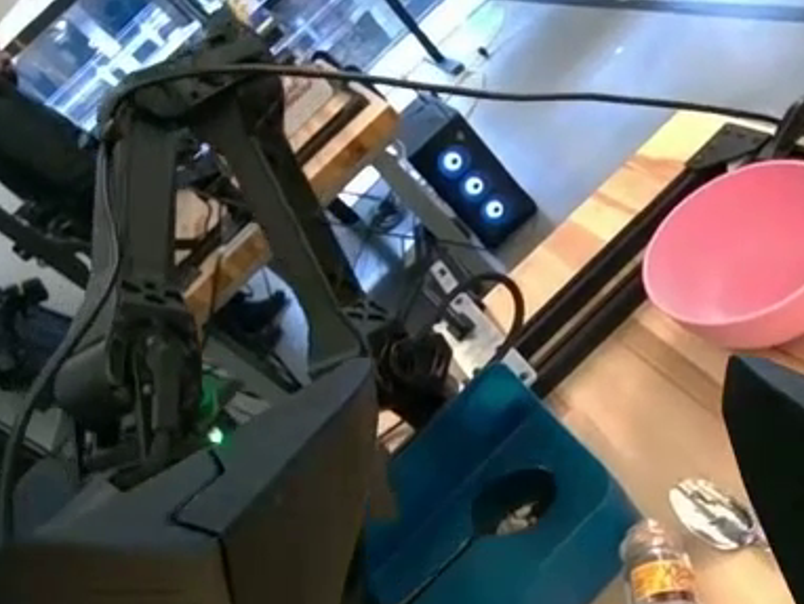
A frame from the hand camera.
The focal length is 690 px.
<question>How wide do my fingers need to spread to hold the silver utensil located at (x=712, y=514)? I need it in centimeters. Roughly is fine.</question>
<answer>Close to 3 cm.</answer>
